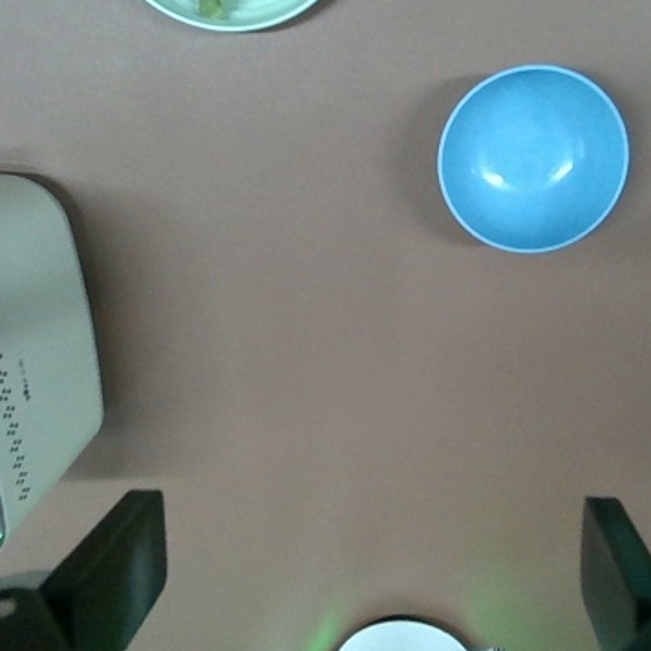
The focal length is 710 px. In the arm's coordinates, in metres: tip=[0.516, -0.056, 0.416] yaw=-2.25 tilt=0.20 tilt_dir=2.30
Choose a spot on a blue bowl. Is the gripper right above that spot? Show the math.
Blue bowl: at (533, 150)
Spot straight below the gripper: (421, 194)
Gap right in the picture ≈ 0.087 m
Gap up in the picture ≈ 0.034 m
Picture right, in the arm's axes = (cos(yaw), sin(yaw)) = (cos(-2.25), sin(-2.25)) = (-0.628, -0.778)
Picture up, in the arm's axes = (-sin(yaw), cos(yaw)) = (0.778, -0.628)
Move = gap right × picture right + gap up × picture up = 0.087 × (-0.628, -0.778) + 0.034 × (0.778, -0.628) = (-0.028, -0.089) m
Goal = tip + move = (0.516, -0.056) + (-0.028, -0.089) = (0.488, -0.145) m
Length of the move = √((-0.028)² + (-0.089)²) = 0.093 m
Lined up (within 0.02 m)? 0.093 ≥ 0.02, so no
